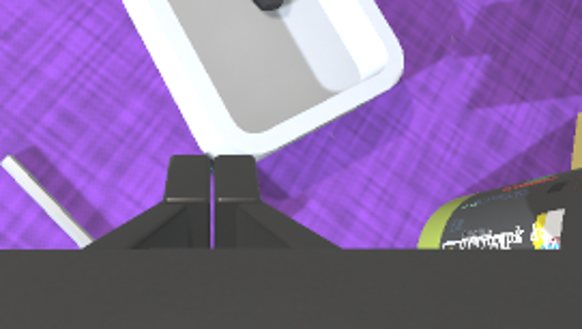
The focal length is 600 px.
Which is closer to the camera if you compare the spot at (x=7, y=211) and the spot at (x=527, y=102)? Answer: the spot at (x=7, y=211)
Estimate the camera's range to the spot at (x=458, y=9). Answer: 28.5 cm
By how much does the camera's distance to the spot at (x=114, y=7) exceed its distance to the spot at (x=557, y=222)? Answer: 3.8 cm
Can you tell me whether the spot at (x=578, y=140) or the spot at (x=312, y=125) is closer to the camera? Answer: the spot at (x=312, y=125)
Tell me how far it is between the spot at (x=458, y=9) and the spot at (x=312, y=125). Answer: 11.5 cm
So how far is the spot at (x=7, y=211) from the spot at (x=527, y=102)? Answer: 22.7 cm
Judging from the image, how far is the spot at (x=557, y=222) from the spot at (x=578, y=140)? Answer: 12.0 cm
